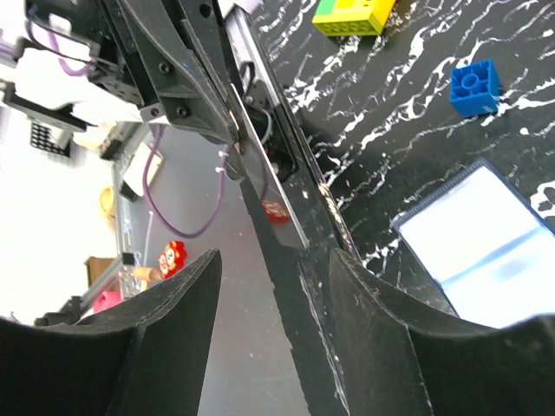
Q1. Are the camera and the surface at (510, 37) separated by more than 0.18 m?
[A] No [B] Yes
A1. B

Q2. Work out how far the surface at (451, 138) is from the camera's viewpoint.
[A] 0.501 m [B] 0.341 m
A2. B

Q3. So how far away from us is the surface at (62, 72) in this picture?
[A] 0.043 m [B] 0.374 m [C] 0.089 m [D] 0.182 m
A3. B

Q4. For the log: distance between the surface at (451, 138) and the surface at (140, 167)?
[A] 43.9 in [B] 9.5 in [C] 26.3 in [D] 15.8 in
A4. C

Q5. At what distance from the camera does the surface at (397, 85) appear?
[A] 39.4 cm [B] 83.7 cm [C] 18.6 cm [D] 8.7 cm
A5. A

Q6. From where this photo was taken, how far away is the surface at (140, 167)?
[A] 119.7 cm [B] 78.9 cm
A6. B

